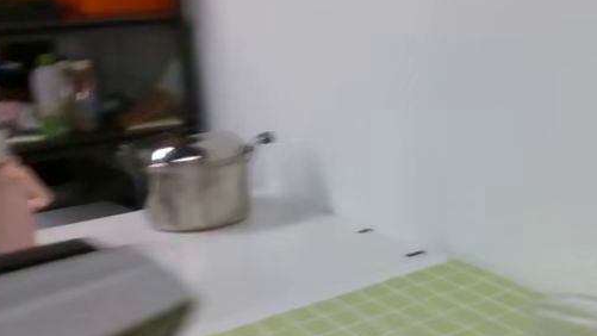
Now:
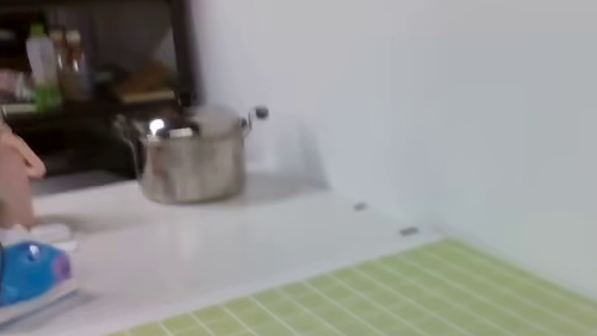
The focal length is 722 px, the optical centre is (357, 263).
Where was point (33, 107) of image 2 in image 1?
[40, 138]
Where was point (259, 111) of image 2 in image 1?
[264, 136]
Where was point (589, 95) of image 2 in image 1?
[595, 112]
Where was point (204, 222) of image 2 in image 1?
[209, 248]
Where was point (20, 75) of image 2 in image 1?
[27, 106]
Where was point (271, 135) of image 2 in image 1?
[276, 160]
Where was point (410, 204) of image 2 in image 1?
[416, 225]
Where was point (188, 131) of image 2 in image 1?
[192, 158]
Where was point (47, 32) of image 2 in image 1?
[54, 62]
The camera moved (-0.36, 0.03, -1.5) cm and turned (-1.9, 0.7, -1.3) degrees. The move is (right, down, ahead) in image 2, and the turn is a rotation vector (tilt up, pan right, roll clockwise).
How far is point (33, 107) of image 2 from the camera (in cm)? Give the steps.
Same point in image 1: (40, 138)
Lens distortion: small
Corrected for the turn = (40, 138) rotated by (1.9, -0.7, 1.3) degrees = (31, 105)
Shift in x = 31 − 33 = -2 px, too small to triangulate
Estimated depth ≈ 174.9 cm
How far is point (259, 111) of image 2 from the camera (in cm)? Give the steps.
Same point in image 1: (264, 136)
Lens distortion: small
Corrected for the turn = (264, 136) rotated by (1.9, -0.7, 1.3) degrees = (258, 109)
Shift in y = 109 − 111 = -2 px, too small to triangulate
Estimated depth ≈ 142.8 cm
